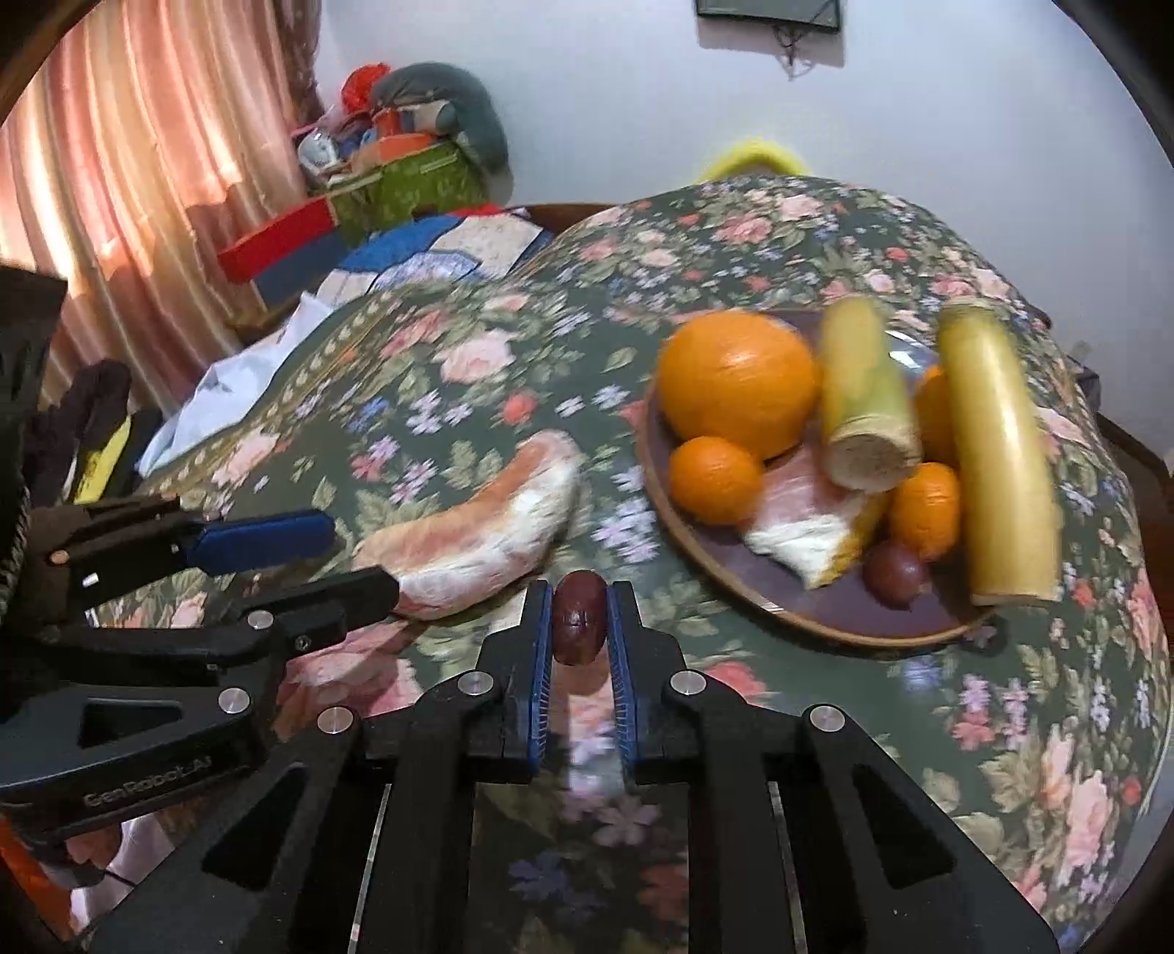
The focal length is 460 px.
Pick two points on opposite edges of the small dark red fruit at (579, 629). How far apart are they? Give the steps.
Physical size ≈ 2.5 cm
Edges: (579, 570), (579, 665)
Size in the image = 665 - 570 = 95 px
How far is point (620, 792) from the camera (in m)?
0.10
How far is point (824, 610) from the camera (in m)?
0.13
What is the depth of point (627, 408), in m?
0.20
